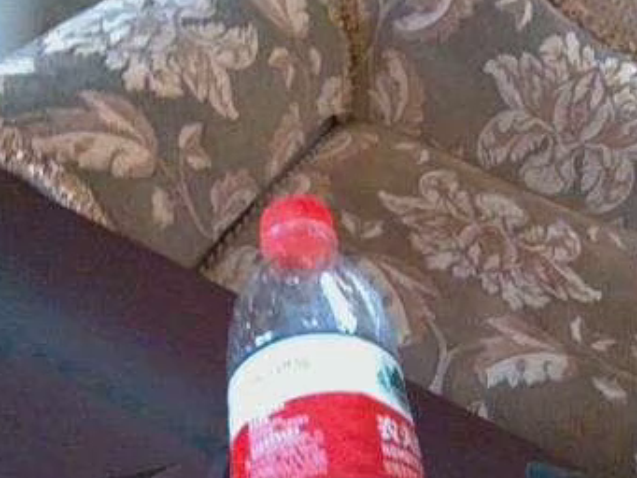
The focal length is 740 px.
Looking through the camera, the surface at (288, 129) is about 1027 millimeters away.
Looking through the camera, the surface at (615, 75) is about 1134 millimeters away.
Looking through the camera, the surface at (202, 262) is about 865 millimeters away.
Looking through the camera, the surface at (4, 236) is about 326 millimeters away.
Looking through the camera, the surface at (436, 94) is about 1153 millimeters away.
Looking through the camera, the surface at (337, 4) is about 1148 millimeters away.
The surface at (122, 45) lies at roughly 838 millimeters from the camera.
